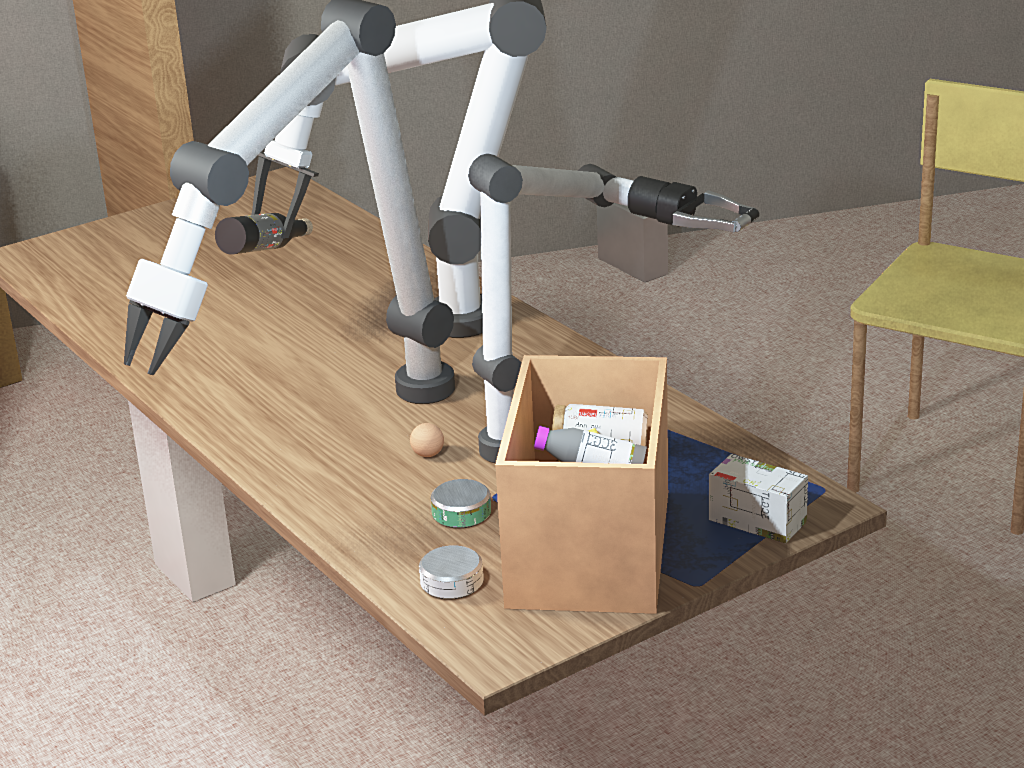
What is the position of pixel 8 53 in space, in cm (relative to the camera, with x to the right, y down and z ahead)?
(-131.1, -86.1, 485.4)

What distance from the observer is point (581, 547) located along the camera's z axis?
7.849 feet

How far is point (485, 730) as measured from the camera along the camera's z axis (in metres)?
3.546

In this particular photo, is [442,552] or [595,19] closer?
[442,552]

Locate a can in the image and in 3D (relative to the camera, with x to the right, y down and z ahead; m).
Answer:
[461, 503], at (-0.071, 0.168, 2.624)

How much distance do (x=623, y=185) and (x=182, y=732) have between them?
4.669 feet

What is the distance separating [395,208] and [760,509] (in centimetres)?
71.5

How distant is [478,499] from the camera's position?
2.632 metres

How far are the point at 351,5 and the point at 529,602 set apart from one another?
87.7cm

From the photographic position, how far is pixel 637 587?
241.1cm

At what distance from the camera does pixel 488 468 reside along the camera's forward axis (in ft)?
9.102

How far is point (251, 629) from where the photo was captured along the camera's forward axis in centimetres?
387.4

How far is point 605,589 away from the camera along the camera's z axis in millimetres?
2419

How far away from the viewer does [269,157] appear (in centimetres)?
308.6

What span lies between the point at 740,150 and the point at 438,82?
94.3 cm

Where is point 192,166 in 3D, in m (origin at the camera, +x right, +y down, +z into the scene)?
(-0.428, -0.291, 2.496)

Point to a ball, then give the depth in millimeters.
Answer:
(427, 440), 2781 millimeters

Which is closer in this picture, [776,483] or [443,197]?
[776,483]

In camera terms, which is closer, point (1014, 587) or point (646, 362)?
point (646, 362)
